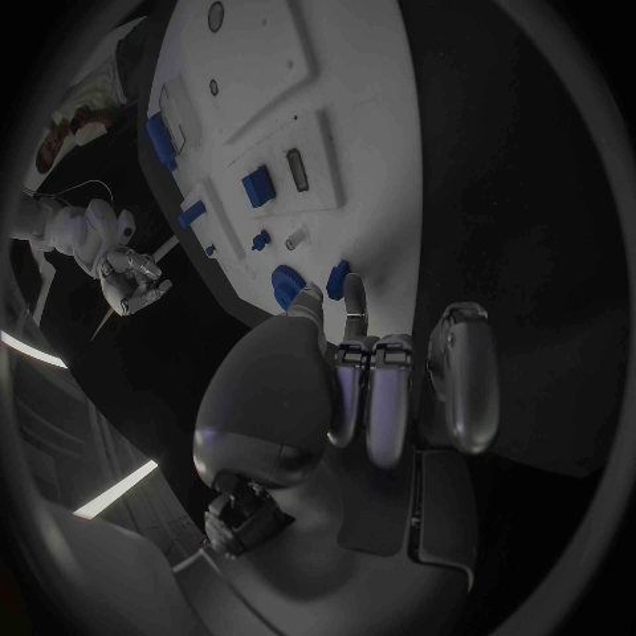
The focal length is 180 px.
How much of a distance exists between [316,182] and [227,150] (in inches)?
4.39

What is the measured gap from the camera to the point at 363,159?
88 mm

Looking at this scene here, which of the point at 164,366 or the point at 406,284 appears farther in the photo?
the point at 164,366

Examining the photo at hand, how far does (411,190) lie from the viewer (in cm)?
8.4

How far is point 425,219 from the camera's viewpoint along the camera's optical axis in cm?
9.3

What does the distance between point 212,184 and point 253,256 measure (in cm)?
9.8

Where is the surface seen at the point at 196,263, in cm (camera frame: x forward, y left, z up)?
(51.5, 41.9, 15.4)

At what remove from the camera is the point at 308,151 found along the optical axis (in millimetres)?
94

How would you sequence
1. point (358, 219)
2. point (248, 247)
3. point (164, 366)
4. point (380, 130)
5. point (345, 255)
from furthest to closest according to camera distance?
point (164, 366)
point (248, 247)
point (345, 255)
point (358, 219)
point (380, 130)

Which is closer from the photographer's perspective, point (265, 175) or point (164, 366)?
point (265, 175)

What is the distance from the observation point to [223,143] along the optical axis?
12.1cm

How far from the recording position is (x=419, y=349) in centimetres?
16.5

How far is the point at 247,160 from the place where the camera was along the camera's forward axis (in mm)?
122

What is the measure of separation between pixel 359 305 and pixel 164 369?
4.788 ft

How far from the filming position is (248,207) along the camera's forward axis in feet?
0.530

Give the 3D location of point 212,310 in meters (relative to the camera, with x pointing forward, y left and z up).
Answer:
(1.285, 0.858, 0.058)

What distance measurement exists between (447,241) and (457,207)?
2.0 cm

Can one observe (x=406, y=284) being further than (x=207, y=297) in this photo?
No

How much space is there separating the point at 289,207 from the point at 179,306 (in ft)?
4.640

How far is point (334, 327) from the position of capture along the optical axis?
22.7 centimetres

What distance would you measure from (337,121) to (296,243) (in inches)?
3.48

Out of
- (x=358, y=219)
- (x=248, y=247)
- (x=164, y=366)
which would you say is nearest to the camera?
(x=358, y=219)

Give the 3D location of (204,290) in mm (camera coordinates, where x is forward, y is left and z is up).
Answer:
(1263, 927, 186)
